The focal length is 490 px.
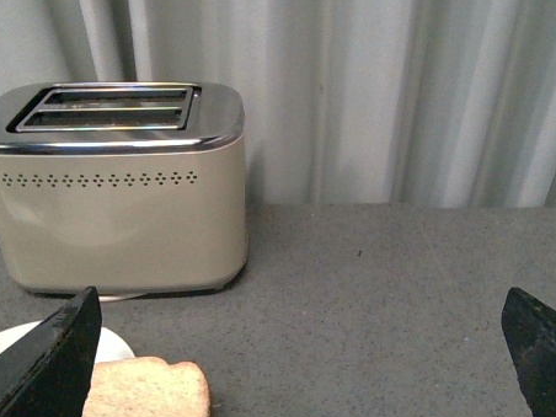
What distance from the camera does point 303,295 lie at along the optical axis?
1.679 feet

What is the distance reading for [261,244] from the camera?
58.7 centimetres

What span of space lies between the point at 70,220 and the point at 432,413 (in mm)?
348

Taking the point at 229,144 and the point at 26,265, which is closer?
the point at 229,144

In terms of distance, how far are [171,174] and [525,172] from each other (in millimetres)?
494

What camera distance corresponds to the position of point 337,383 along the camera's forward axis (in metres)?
0.422

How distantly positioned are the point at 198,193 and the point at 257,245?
16.9 cm

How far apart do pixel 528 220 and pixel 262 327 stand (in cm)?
39.1

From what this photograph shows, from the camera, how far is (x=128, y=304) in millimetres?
494

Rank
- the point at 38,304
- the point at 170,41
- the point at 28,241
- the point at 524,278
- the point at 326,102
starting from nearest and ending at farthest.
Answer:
1. the point at 28,241
2. the point at 38,304
3. the point at 524,278
4. the point at 170,41
5. the point at 326,102

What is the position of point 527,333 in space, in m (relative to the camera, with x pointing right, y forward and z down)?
(0.047, 0.095, 0.024)

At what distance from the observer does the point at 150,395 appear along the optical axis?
13.93 inches

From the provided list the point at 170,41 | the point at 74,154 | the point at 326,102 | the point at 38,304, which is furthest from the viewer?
the point at 326,102

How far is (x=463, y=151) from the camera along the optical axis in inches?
25.25

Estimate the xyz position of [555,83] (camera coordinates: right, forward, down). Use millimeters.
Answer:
(335, 602, -152)

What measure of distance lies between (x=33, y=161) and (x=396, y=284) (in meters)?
0.376

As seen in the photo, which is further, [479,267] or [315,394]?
[479,267]

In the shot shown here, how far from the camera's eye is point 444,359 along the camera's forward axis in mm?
448

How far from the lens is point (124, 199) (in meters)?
0.427

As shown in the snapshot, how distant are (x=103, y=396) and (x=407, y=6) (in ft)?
1.576

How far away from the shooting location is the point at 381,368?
0.438 metres

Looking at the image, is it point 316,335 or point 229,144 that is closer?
point 229,144

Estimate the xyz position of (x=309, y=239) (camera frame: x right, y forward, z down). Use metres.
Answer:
(0.037, 0.598, 0.037)
